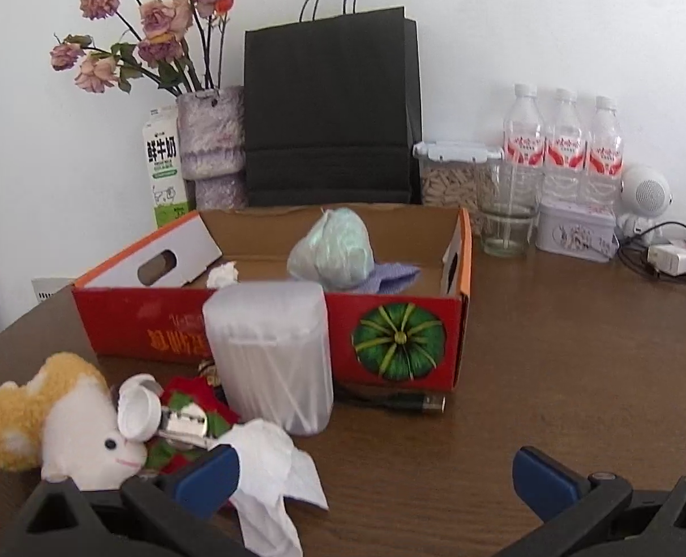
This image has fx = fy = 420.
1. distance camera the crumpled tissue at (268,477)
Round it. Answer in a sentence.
I'd estimate 0.18 m.
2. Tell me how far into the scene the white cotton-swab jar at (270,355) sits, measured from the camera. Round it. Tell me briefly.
Around 0.22 m.
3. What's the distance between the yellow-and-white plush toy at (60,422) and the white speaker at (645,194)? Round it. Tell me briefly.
Approximately 0.70 m.
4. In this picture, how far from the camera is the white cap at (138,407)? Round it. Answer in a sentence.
The camera is 0.21 m from the white cap at (138,407).
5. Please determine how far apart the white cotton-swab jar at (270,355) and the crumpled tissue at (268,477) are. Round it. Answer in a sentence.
The distance is about 0.06 m.
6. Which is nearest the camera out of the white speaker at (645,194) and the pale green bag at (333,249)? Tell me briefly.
The pale green bag, it seems.
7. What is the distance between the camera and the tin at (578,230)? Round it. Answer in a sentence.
It's roughly 0.49 m from the lens.
